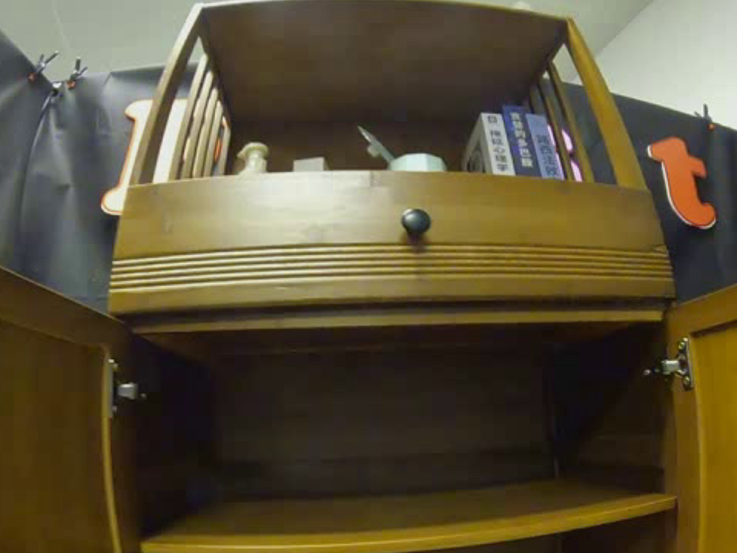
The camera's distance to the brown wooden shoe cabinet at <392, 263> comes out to 424mm.
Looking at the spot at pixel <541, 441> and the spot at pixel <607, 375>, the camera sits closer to the spot at pixel <607, 375>.
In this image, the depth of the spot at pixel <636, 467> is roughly 464mm.
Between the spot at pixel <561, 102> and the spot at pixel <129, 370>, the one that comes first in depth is the spot at pixel <129, 370>.
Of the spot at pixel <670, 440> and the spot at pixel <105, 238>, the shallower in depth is the spot at pixel <670, 440>.
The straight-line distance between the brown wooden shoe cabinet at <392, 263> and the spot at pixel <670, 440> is 347mm.
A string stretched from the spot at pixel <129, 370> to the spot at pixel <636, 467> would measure 557mm.
